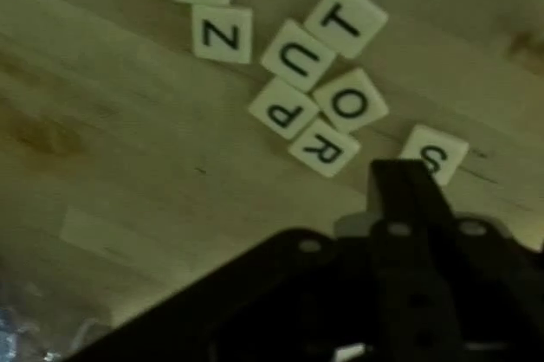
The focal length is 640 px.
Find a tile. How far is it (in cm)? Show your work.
Position in the image: (346, 19)
Endpoints: (320, 1), (370, 39)
Size in the image = sqrt((370 - 320)^2 + (39 - 1)^2) = 63 px
Physical size ≈ 1.9 cm
Depth = focal length * physical size / size in the image = 640 * 1.9 / 63 = 19.3 cm
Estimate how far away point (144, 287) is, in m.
0.291
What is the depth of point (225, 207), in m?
0.251
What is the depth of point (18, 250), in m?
0.293
